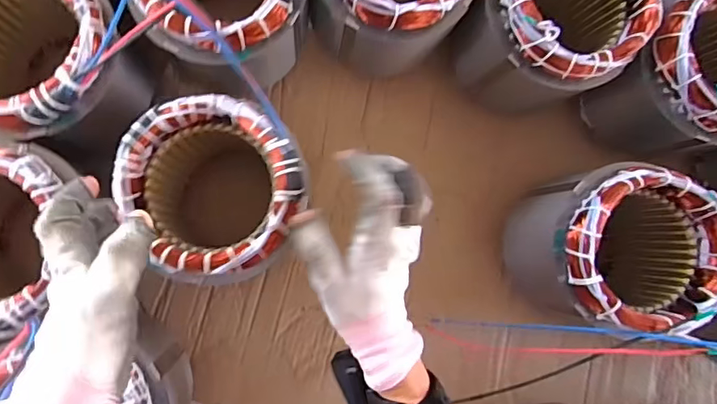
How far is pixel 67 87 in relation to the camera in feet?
1.23

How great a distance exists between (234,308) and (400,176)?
27.9cm

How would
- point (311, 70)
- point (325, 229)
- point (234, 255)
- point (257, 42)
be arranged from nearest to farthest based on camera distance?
point (325, 229)
point (234, 255)
point (257, 42)
point (311, 70)

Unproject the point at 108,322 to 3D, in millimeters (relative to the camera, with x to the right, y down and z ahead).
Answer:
(-122, 59, 239)

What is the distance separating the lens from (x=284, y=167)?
385 mm

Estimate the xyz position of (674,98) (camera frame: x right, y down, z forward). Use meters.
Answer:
(0.285, -0.094, 0.464)

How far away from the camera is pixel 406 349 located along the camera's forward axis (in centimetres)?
36.3

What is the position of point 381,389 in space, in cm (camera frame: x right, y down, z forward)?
(1.6, 13.5, 36.4)

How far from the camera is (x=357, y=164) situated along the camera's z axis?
1.089ft

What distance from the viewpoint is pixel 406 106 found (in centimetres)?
57.6

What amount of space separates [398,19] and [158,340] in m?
0.39

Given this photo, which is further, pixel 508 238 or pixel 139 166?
pixel 508 238

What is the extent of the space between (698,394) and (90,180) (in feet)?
2.18

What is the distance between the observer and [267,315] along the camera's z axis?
1.741 ft

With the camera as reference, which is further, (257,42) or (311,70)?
(311,70)

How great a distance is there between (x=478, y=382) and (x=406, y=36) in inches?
14.78

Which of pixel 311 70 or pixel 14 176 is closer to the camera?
pixel 14 176

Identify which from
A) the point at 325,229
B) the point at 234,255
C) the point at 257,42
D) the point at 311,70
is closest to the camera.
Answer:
the point at 325,229

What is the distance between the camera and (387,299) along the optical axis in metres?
0.36

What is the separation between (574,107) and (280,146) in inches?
14.63

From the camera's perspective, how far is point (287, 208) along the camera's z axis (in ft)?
1.26

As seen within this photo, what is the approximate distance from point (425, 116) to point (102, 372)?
1.432 feet

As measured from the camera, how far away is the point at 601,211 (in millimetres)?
418
